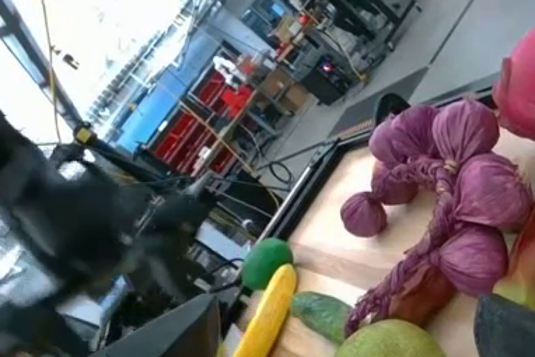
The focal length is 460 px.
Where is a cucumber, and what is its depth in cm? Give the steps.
Position in the image: (321, 311)
Edges: (312, 329), (329, 296)
Apparent span = √((329 − 312)² + (329 − 296)²) = 37 px
True span ≈ 3.6 cm
Distance = focal length × true span / apparent span = 460 × 3.6 / 37 = 44.8 cm
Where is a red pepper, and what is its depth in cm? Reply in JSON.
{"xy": [530, 284], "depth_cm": 25.4}
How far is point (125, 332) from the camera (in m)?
0.990
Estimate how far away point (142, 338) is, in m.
0.081
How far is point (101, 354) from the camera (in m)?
0.074
